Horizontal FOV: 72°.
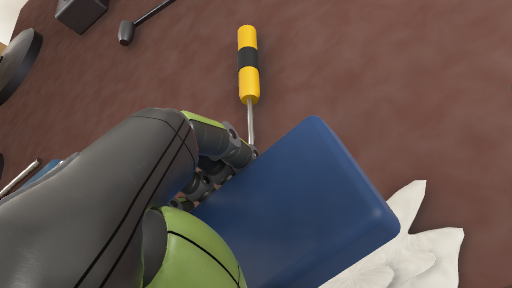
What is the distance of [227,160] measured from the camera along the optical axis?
0.191 metres

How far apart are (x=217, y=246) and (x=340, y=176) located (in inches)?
2.86

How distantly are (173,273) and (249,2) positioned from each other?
61.4 cm

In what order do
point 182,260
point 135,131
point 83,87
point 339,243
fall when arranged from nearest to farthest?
1. point 182,260
2. point 135,131
3. point 339,243
4. point 83,87

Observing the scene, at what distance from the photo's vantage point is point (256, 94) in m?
0.490

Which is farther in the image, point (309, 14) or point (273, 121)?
point (309, 14)

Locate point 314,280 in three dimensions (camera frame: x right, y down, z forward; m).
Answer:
(0.026, 0.061, 0.158)

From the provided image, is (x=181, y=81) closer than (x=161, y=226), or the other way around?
(x=161, y=226)

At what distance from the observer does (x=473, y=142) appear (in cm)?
32.0

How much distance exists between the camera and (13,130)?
110.0 centimetres

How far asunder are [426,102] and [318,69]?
15.1 cm

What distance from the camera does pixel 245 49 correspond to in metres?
0.526

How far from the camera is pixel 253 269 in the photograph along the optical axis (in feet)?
0.530

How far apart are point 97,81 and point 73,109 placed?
3.79 inches

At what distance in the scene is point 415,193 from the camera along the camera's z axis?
0.314m

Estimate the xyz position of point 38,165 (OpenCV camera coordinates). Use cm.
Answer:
(-52.9, 5.2, 85.7)

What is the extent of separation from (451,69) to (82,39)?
3.498 feet

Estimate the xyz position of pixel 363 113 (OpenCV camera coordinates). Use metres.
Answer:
(0.122, -0.035, 0.399)

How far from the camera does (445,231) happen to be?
0.296 metres

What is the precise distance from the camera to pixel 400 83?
38.8 cm

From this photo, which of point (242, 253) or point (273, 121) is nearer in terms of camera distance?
point (242, 253)

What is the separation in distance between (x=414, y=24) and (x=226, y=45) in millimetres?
316

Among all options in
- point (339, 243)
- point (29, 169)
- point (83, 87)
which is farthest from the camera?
point (83, 87)
